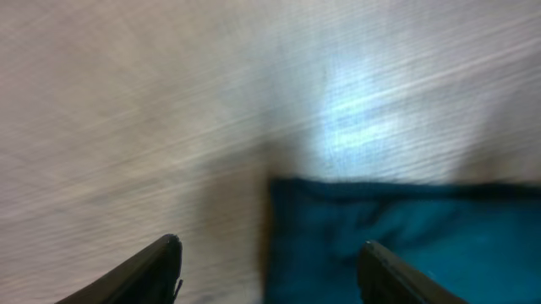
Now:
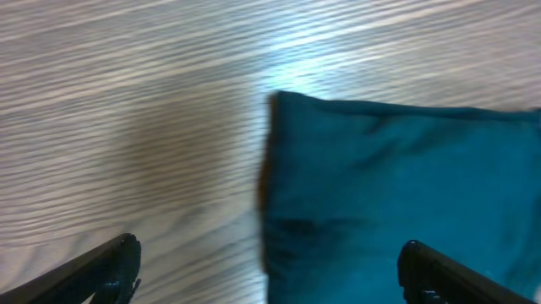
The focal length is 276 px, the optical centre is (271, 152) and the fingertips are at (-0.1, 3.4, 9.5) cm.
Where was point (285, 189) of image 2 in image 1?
[280, 281]
